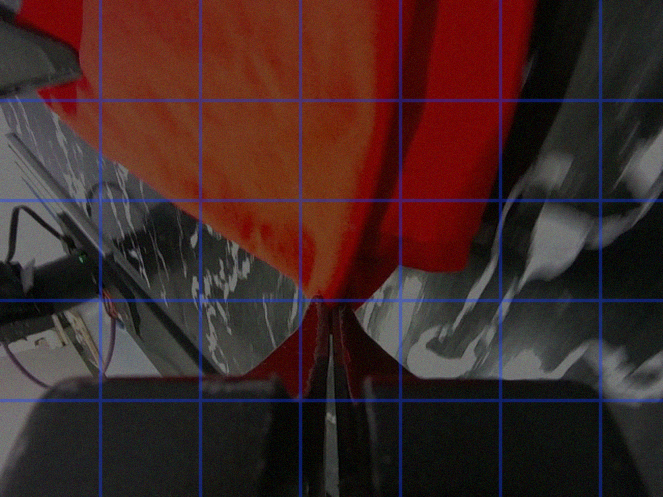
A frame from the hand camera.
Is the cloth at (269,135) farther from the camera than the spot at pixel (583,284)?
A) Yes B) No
A)
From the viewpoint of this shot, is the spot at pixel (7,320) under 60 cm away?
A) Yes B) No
A)
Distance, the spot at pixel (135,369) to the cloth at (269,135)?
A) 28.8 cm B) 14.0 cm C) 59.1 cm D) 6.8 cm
C)
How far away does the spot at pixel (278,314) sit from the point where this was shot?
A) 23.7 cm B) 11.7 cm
A)
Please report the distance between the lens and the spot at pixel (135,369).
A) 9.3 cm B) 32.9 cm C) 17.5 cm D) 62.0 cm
D)
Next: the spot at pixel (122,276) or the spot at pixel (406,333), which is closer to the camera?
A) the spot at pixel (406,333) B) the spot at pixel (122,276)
A)
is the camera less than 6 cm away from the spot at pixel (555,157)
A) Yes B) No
B)
